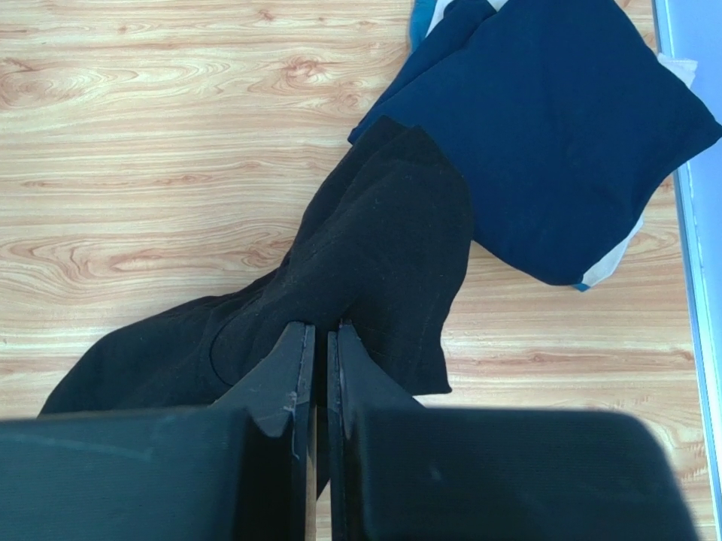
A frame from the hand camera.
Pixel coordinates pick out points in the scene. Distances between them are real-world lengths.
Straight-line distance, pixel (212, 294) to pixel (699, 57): 54.8 centimetres.
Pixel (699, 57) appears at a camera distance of 51.9 centimetres.
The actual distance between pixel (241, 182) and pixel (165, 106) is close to 11.3 centimetres.
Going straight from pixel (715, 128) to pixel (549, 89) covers 13.5 centimetres.
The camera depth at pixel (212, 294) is 45.5 centimetres.
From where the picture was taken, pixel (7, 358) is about 43.5 centimetres away.
